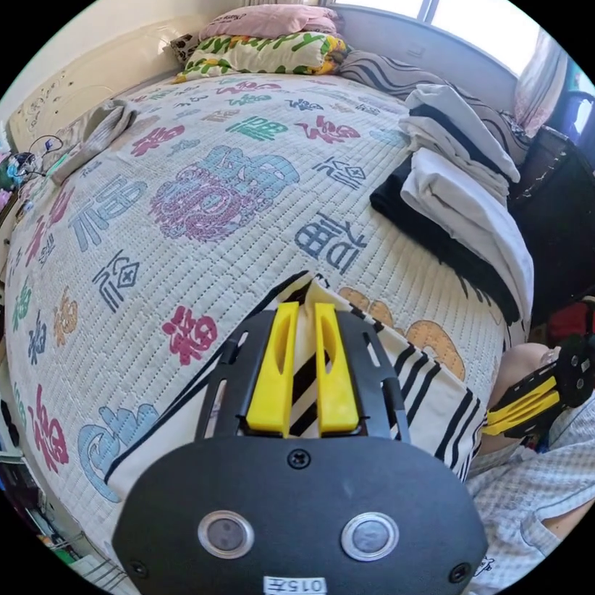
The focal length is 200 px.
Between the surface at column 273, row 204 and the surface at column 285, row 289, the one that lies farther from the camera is the surface at column 273, row 204.
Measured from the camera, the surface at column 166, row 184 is 22 centimetres away.
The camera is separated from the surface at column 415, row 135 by 26 centimetres.
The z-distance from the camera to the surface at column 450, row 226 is 19 centimetres.
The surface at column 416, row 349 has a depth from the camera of 16 centimetres.
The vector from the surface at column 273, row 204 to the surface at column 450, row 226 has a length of 21 centimetres.
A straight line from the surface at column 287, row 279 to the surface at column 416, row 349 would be 13 centimetres long.
